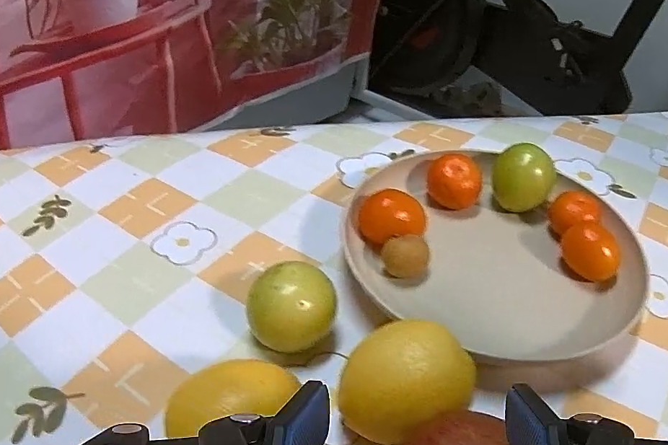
If the photo were flipped horizontally, which side would the green apple be on, right or left?
Answer:
Left.
If this picture were rotated 90 degrees counterclockwise, which of the green apple or the small brown fruit near (405, 257) would be further left?
Answer:
The green apple.
From the camera's own point of view, is the green apple toward its left or right?
Answer:
Right.
If pixel rows were numbered from the bottom of the photo upward, which of the green apple or the small brown fruit near (405, 257) would sit on a higher-numbered row?
Answer:
The green apple.
